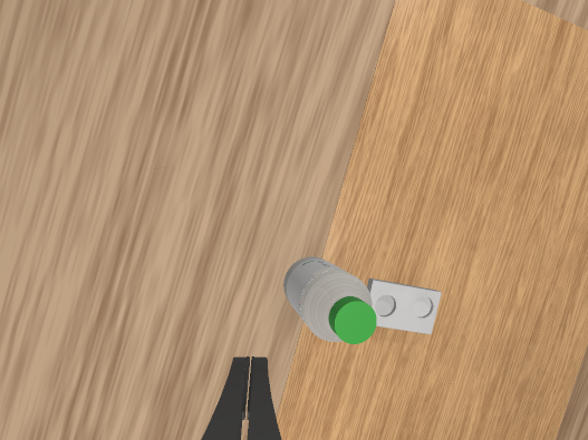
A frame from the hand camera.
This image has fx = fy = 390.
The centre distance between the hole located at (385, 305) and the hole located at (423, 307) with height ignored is 40mm.
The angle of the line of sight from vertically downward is 13°.
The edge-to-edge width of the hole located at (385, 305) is 22mm.
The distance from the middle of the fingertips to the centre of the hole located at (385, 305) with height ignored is 156mm.
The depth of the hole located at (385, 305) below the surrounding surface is 5mm.
